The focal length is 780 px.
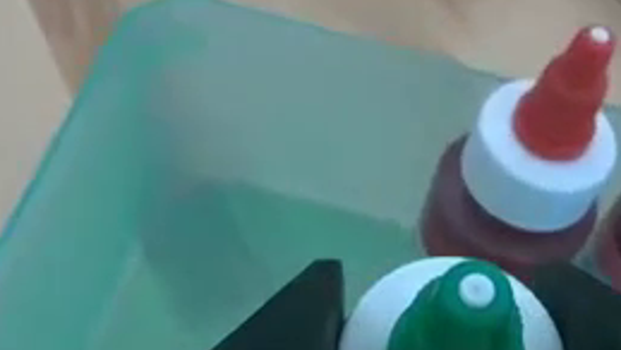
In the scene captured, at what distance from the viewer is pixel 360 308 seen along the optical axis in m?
0.09

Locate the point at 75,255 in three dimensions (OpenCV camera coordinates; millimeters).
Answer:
(-56, 19, 190)

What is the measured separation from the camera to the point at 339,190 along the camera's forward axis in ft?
0.79

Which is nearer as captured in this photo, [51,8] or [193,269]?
[193,269]

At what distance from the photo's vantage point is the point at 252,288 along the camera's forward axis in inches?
8.92

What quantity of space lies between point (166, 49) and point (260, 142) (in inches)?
1.76

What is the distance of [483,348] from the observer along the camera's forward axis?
7.8 centimetres

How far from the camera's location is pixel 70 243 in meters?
0.18

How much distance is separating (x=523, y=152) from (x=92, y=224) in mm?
108

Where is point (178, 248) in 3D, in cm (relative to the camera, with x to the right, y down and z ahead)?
(-3.8, 2.1, 23.3)

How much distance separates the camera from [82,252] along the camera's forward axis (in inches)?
7.69

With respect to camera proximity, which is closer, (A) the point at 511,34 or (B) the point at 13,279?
(B) the point at 13,279

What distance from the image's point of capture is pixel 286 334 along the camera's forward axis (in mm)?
82

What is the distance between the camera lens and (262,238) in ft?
0.77

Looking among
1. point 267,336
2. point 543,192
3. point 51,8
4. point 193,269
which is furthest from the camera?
point 51,8

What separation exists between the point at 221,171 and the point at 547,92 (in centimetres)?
13.1

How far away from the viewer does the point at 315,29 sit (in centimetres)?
19.3

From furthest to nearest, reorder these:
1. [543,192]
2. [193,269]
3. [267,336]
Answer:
[193,269], [543,192], [267,336]

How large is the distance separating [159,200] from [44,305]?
0.210 feet

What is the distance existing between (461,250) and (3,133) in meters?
0.16

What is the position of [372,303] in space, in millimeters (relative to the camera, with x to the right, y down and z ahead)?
(8, 15, 92)

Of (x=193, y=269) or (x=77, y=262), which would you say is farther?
(x=193, y=269)
